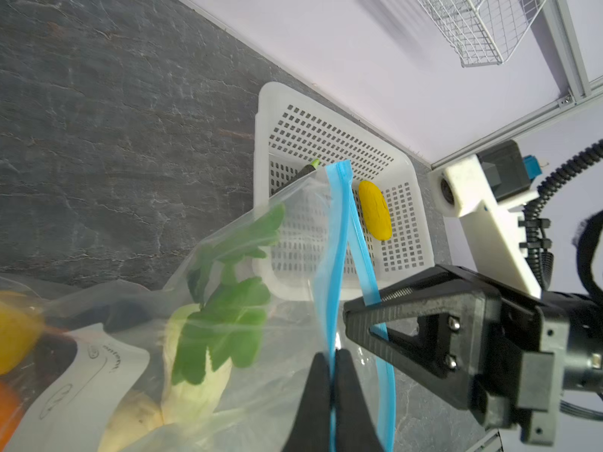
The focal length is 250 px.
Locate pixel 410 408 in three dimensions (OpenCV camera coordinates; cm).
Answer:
(20.7, 32.0, 46.3)

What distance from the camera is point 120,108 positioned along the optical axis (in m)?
0.326

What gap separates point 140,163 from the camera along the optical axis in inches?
12.66

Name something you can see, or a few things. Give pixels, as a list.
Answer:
- blue zipper (338,183)
- white label (89,376)

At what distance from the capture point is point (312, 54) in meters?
0.524

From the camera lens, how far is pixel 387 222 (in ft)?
1.612

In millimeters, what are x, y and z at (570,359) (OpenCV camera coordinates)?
(152, 70, 129)

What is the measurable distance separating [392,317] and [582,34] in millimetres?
721

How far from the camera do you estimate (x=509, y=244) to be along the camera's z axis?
135mm

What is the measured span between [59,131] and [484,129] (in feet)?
3.020

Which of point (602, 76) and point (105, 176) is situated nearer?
point (105, 176)

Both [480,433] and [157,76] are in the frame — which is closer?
[157,76]

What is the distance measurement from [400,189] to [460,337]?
401mm

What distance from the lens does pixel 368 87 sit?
0.592 m

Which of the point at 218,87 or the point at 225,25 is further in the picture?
the point at 225,25

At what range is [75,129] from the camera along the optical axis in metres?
0.295

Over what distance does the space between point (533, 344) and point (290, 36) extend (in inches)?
22.33

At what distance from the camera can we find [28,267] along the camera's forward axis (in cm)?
24.9
